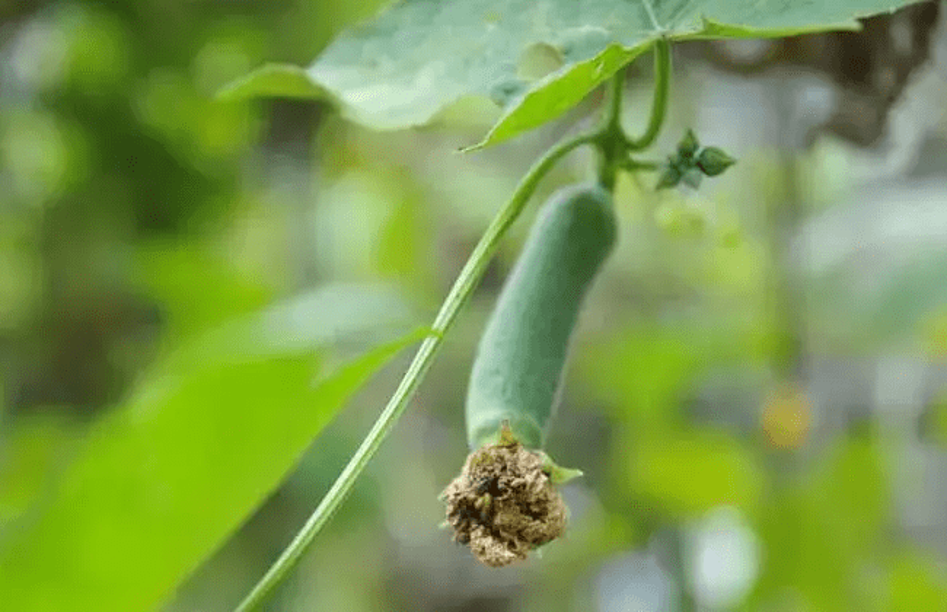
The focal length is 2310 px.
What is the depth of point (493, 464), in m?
0.608
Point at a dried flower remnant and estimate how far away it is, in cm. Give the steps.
Pixel: (504, 503)
Edges: (501, 440), (507, 564)
Size in pixels = sqrt((507 - 501)^2 + (564 - 440)^2) = 124 px
Actual size: about 3.3 cm
Depth = focal length * actual size / size in pixels = 2310 * 3.3 / 124 = 61.5 cm
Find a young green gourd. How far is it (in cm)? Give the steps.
Pixel: (528, 381)
Edges: (484, 561), (577, 185)
Size in pixels = sqrt((577 - 484)^2 + (561 - 185)^2) = 387 px
Actual size: about 10.4 cm
Depth = focal length * actual size / size in pixels = 2310 * 10.4 / 387 = 62.1 cm
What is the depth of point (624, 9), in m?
0.666
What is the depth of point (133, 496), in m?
0.547
